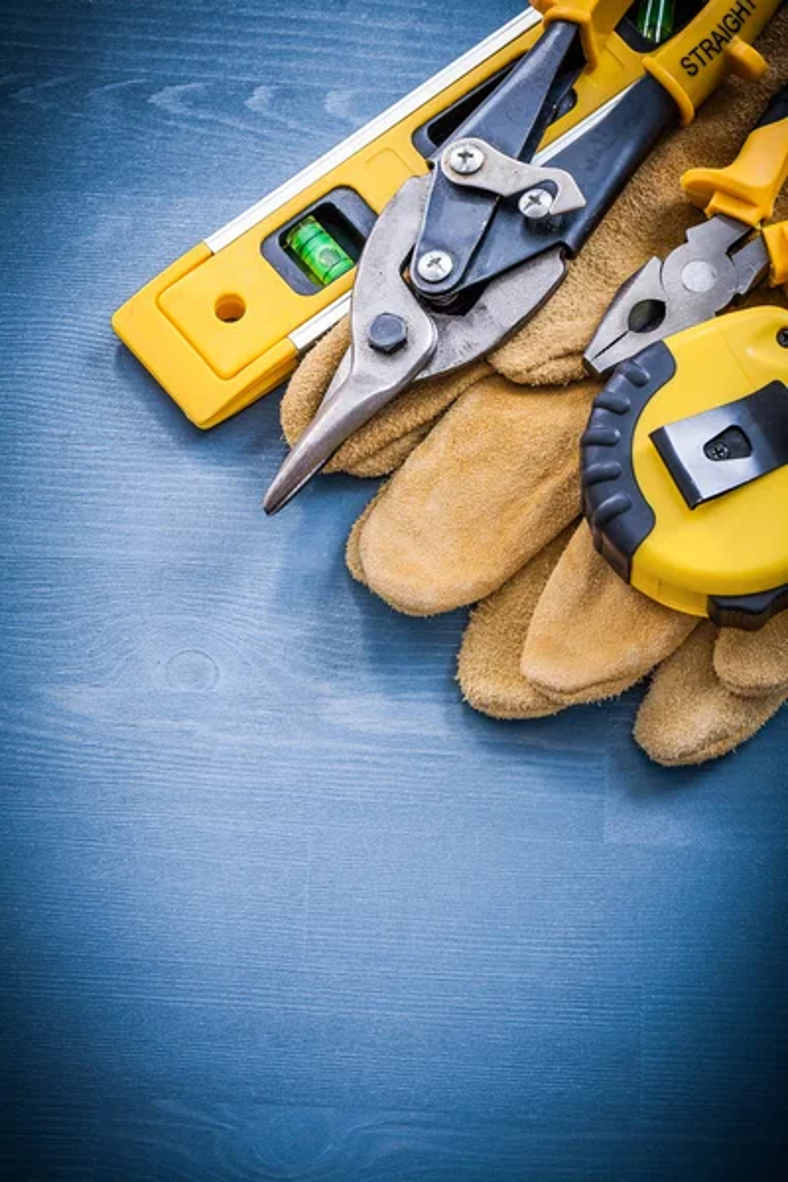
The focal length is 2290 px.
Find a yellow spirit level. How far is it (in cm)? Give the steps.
Location: (322, 237)
Edges: (152, 371), (617, 36)
Size in pixels = √((617 - 152)² + (371 - 36)²) = 573 px
True size ≈ 14.9 cm
Depth = focal length × true size / size in pixels = 2290 × 14.9 / 573 = 59.5 cm
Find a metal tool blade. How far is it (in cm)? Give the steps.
Location: (363, 357)
Edges: (276, 511), (426, 176)
Size in pixels = √((426 - 276)² + (511 - 176)²) = 367 px
True size ≈ 9.0 cm
Depth = focal length × true size / size in pixels = 2290 × 9.0 / 367 = 56.2 cm
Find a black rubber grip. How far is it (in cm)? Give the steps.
Location: (615, 458)
Edges: (613, 568), (645, 349)
Size in pixels = √((645 - 613)² + (568 - 349)²) = 221 px
True size ≈ 5.3 cm
Depth = focal length × true size / size in pixels = 2290 × 5.3 / 221 = 54.9 cm
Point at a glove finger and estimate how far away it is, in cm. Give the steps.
Location: (475, 497)
Edges: (385, 597), (588, 383)
Size in pixels = √((588 - 385)² + (597 - 383)²) = 295 px
True size ≈ 7.4 cm
Depth = focal length × true size / size in pixels = 2290 × 7.4 / 295 = 57.4 cm
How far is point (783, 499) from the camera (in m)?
0.546
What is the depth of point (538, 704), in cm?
57.1
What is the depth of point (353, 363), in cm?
56.2
